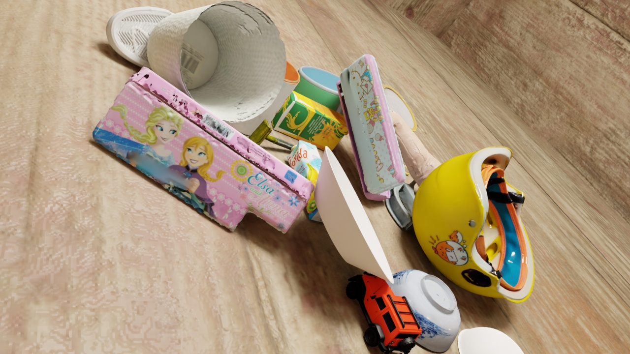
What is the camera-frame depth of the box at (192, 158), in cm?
49.2
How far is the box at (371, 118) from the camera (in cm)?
72.0
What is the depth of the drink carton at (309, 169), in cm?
63.1
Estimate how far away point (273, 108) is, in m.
0.62
